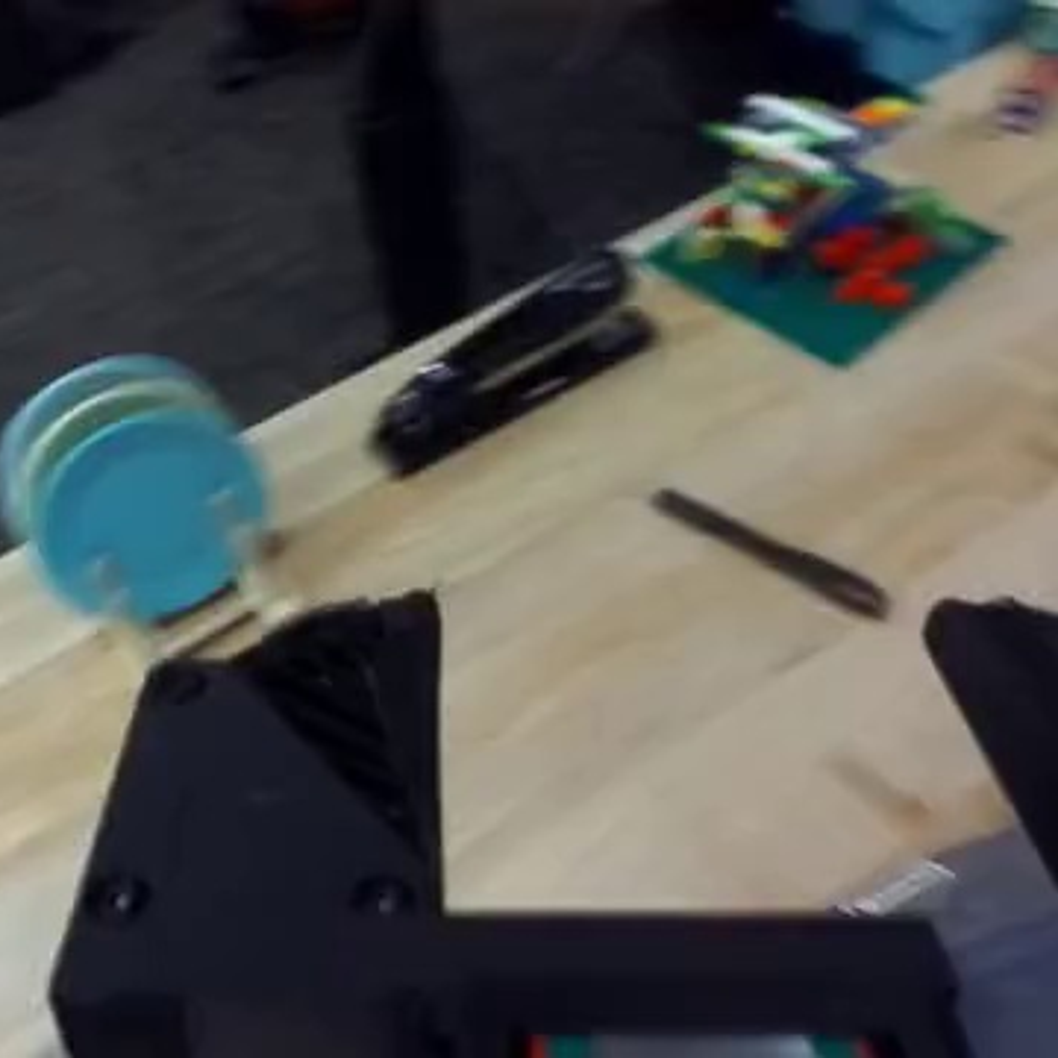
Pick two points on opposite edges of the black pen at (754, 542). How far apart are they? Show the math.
Physical span ≈ 13.0 cm
Edge pixels: (652, 492), (889, 610)
Span in the image = √((889 - 652)² + (610 - 492)²) = 265 px
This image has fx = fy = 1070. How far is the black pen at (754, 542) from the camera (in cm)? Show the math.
Distance from the camera = focal length × physical span / span in the image = 1070 × 13.0 / 265 = 52.5 cm
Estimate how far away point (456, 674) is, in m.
0.522
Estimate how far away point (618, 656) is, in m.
0.516
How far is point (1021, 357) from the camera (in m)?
0.604
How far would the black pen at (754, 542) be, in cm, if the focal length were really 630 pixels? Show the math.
Distance from the camera = focal length × physical span / span in the image = 630 × 13.0 / 265 = 30.9 cm
